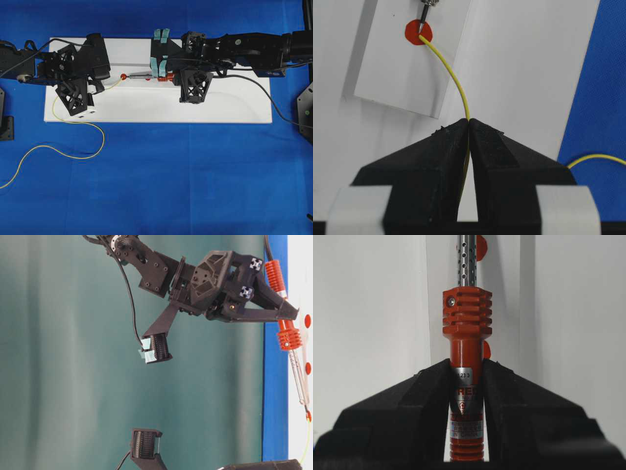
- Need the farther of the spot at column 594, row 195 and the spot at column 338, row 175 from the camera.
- the spot at column 594, row 195
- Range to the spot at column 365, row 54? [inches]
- 7 inches
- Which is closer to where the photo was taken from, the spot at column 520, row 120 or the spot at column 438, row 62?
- the spot at column 438, row 62
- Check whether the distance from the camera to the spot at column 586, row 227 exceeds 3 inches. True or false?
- false
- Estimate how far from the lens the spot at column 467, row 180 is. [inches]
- 9 inches
